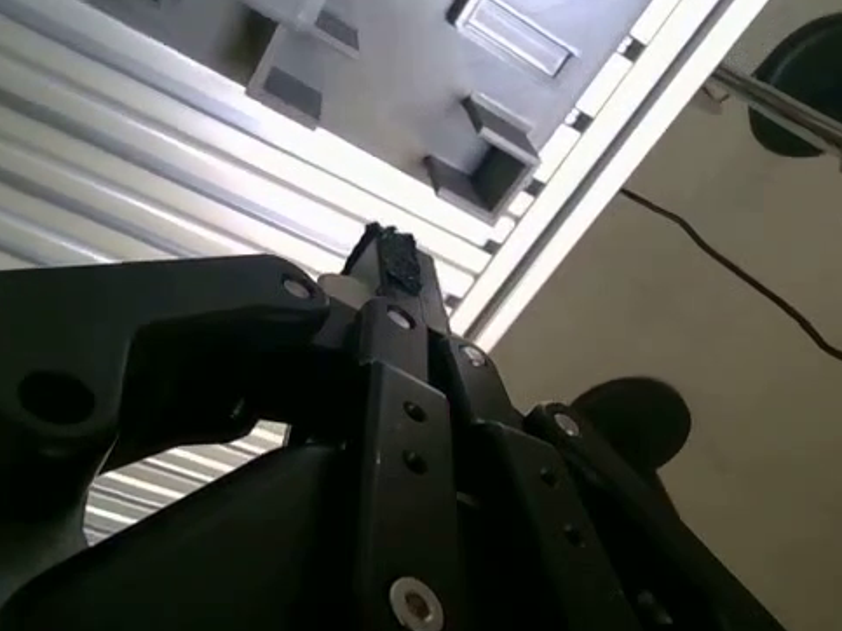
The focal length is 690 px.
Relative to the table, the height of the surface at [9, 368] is 0.26 metres.
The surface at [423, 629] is 0.28 metres above the table.
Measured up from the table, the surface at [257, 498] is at 0.27 metres.
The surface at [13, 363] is 0.26 metres above the table.
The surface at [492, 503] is 0.26 metres above the table.
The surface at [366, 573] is 0.28 metres above the table.
